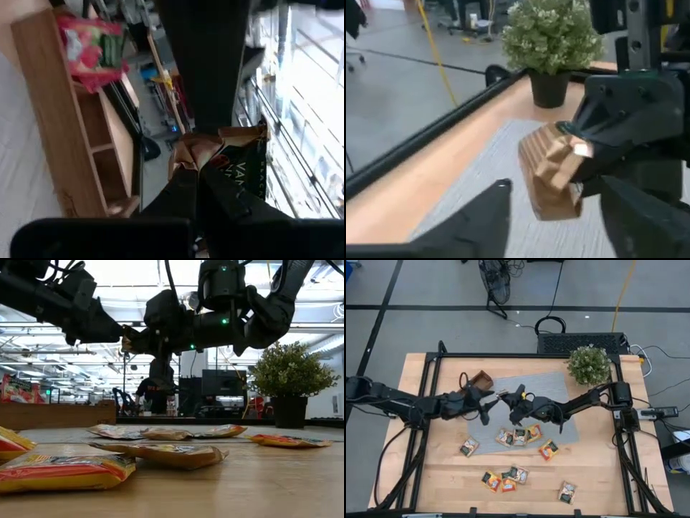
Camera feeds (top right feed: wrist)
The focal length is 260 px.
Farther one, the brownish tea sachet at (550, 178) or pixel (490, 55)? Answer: Pixel (490, 55), it's more distant.
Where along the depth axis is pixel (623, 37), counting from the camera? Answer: The camera is 14.6 cm from pixel (623, 37).
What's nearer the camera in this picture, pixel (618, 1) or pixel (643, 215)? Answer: Pixel (643, 215) is nearer the lens.
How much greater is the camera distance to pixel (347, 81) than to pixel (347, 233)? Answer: The gap is 265.7 cm.
